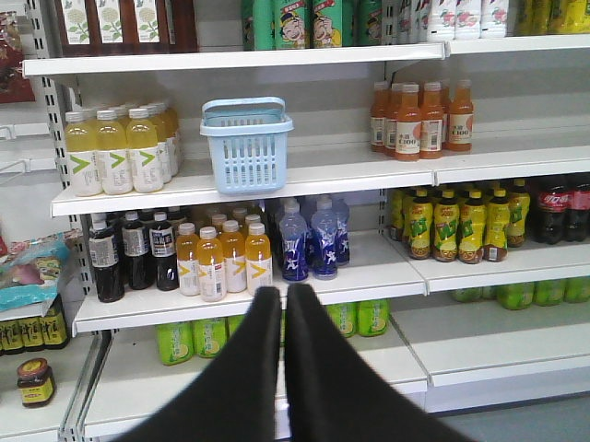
(1) In terms of depth, which comes first from the camera: the surface at (496, 238) or the surface at (57, 203)?
Solution: the surface at (57, 203)
(2) In terms of depth, which comes first from the camera: the surface at (81, 194) or the surface at (485, 405)?
Solution: the surface at (81, 194)
(3) depth from camera for the surface at (39, 419)
A rough figure will do.
Solution: 1.1 metres
(4) depth of the surface at (467, 189)
A rough figure will do.
Solution: 1.2 metres
(5) How far is the surface at (57, 203) away from the surface at (485, 405)? A rough figure will do.
Solution: 1.2 metres
